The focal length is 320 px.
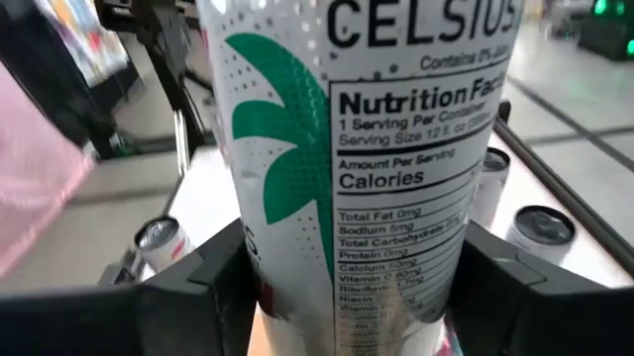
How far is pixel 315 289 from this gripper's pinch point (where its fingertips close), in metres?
0.039

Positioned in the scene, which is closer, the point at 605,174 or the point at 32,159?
the point at 605,174

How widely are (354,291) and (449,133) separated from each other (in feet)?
0.127

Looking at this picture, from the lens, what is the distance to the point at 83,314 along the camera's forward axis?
0.116ft

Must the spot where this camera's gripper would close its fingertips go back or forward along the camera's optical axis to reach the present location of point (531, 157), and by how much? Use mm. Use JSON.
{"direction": "forward", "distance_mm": 523}

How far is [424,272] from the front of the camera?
72mm

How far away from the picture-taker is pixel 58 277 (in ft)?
5.718

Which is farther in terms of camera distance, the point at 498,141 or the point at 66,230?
the point at 66,230

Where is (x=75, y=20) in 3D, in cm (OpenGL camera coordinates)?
(-197.8, 129.7, -262.5)

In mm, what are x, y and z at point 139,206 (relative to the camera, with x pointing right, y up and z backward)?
(-1197, -192, -2166)

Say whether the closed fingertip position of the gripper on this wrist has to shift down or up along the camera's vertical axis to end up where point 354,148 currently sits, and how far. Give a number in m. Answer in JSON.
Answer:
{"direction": "up", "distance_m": 0.023}

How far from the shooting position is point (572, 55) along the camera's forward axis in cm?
314.4

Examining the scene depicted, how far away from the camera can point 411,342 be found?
8.2cm

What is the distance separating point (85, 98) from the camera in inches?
31.62

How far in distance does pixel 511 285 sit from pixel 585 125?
2.850 metres

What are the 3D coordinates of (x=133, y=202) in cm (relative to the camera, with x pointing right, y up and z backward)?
(-126.1, -16.8, -220.7)

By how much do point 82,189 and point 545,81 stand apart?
12.826 feet

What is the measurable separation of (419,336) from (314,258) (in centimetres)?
4.0

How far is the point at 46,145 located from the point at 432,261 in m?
3.014

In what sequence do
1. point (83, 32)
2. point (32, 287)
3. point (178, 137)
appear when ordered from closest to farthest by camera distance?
point (178, 137), point (32, 287), point (83, 32)

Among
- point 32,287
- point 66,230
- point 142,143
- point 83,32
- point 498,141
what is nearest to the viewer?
point 498,141

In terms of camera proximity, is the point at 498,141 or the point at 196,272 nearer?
the point at 196,272

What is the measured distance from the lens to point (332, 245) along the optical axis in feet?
0.216

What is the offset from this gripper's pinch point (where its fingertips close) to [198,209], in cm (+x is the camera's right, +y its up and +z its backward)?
(-25.0, -4.5, -54.6)

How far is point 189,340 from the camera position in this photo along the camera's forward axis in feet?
0.191

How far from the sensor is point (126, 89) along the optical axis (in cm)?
347.7

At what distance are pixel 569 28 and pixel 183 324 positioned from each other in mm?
4593
